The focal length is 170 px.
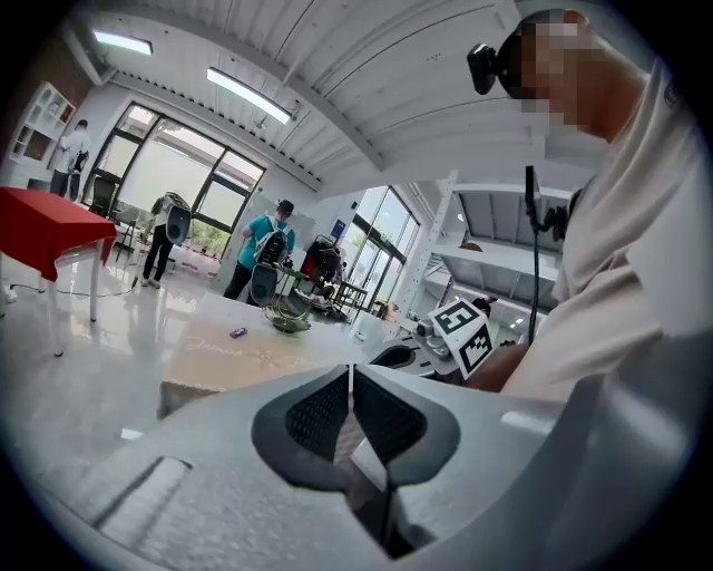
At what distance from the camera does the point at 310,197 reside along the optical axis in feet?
11.623

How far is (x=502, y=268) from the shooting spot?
1.924 ft

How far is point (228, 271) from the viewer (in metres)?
2.621

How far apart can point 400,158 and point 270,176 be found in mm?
2548

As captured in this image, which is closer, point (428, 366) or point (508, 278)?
point (428, 366)

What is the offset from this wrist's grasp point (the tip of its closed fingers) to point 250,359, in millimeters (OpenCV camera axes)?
(-306, 170, 313)

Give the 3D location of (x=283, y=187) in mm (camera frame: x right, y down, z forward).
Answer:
(-1440, -1989, 3118)

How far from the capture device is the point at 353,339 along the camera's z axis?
2627 mm

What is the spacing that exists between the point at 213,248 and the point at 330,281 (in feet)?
9.017

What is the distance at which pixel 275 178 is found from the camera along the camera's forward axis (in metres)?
2.975

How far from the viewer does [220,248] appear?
9.528ft

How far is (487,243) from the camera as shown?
112.8 centimetres

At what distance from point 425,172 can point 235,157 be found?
3612 millimetres

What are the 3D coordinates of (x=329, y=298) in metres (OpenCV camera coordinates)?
(-0.608, 0.400, 4.353)

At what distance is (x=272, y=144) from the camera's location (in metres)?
2.575

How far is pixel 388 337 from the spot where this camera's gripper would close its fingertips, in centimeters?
81.7

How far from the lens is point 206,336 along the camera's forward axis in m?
0.405

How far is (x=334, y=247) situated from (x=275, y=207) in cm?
149.9

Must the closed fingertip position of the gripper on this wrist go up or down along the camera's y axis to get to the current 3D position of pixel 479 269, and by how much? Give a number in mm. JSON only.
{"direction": "up", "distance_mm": 128}

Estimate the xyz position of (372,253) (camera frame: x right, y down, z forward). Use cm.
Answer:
(68.0, -99.2, 563.2)

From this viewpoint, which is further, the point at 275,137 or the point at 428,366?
the point at 275,137

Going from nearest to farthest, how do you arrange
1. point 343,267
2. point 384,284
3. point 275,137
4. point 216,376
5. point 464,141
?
point 216,376 → point 464,141 → point 275,137 → point 343,267 → point 384,284

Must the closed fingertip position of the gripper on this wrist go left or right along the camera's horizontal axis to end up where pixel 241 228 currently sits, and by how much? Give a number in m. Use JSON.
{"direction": "left", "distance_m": 1.954}

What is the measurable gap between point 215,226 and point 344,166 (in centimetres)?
279.7

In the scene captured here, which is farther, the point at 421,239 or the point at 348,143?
the point at 421,239

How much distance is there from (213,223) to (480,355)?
4120 mm

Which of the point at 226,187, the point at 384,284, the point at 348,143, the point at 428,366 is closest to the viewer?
the point at 428,366
